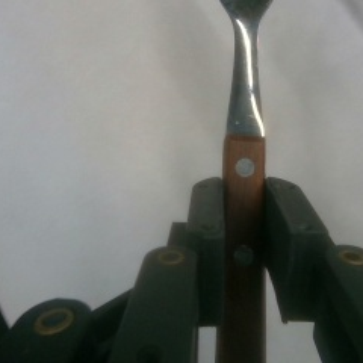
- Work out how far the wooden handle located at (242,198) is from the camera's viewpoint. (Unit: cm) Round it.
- Its depth is about 8 centimeters.
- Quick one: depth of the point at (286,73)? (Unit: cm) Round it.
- Somewhere near 17 centimeters.
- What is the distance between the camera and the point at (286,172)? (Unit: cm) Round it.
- Roughly 16 centimeters.
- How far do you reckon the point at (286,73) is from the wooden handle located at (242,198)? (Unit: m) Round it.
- It's about 0.11 meters.
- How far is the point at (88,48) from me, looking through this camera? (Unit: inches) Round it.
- The camera is 7 inches from the point at (88,48).
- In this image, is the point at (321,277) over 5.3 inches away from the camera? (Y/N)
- N
